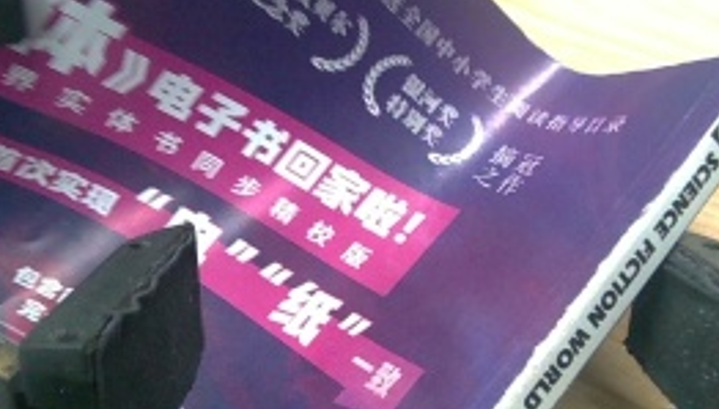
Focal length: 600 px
Prompt: I want to know how far the spot at pixel (509, 135) is from the camera. Use a full sentence.
Response: The spot at pixel (509, 135) has a depth from the camera of 11.3 centimetres.

Prompt: How far into the scene is the spot at pixel (487, 42), counting from the camera? Use a full sentence.
Response: Along the camera's viewing axis, the spot at pixel (487, 42) is 12.4 centimetres out.

Prompt: Pick the nearer of the spot at pixel (67, 91) and the spot at pixel (454, 377). Use a full sentence.
Response: Of the spot at pixel (67, 91) and the spot at pixel (454, 377), the lower depth value goes to the spot at pixel (454, 377).

Prompt: The spot at pixel (706, 328) and the spot at pixel (333, 273): which one is nearer to the camera? Use a full sentence.
Response: Looking at the spot at pixel (706, 328) and the spot at pixel (333, 273), what sits nearer the lens is the spot at pixel (706, 328).

Prompt: How far from the camera would you say the spot at pixel (28, 196) is? Use a full sentence.
Response: The spot at pixel (28, 196) sits 10.7 centimetres from the camera.

Prompt: What is the true 3D distance from the spot at pixel (67, 91) to the spot at pixel (28, 196)? Use a full sentence.
Response: The spot at pixel (67, 91) and the spot at pixel (28, 196) sit about 2.1 centimetres from each other.

